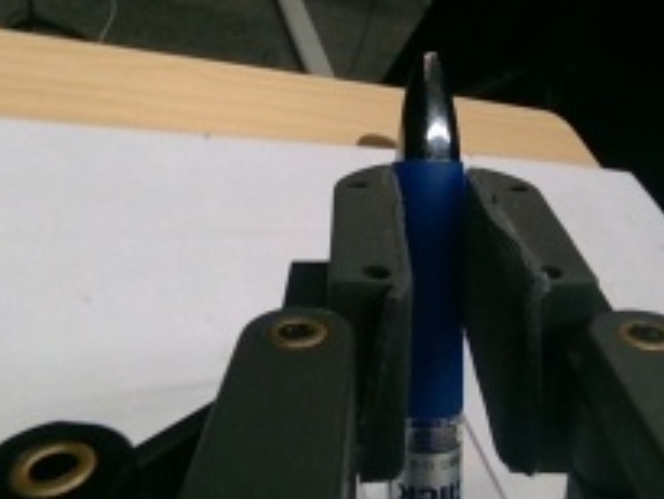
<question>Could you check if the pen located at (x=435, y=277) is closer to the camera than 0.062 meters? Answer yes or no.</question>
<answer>No.</answer>
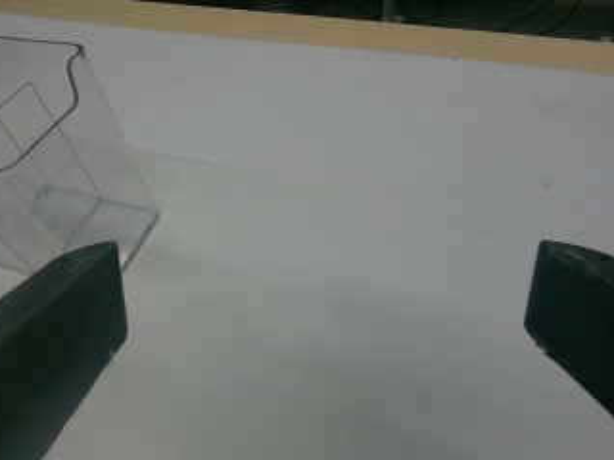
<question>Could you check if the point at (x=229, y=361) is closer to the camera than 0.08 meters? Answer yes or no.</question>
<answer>No.</answer>
